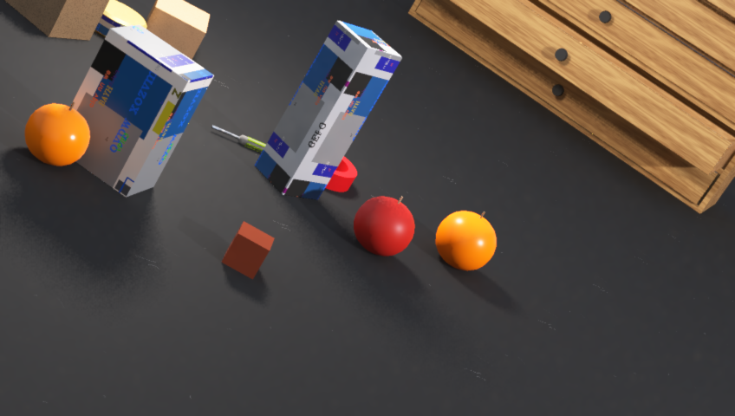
The straight-line distance between the cube at pixel 248,250 and the point at 552,375 is forty-six centimetres.
From where the picture was taken, the cube at pixel 248,250 is about one hundred forty-seven centimetres away.
The distance between the lens and the point at 100,30 is one hundred ninety-one centimetres.
The distance from the camera to the box at pixel 178,25 is one hundred ninety-eight centimetres.
A straight line from the point at 202,141 to the box at pixel 178,25 would be twenty-eight centimetres long.
In camera coordinates, the point at 202,141 has a depth of one hundred seventy-seven centimetres.
Measured from the camera, the point at 481,250 is one hundred eighty-two centimetres away.
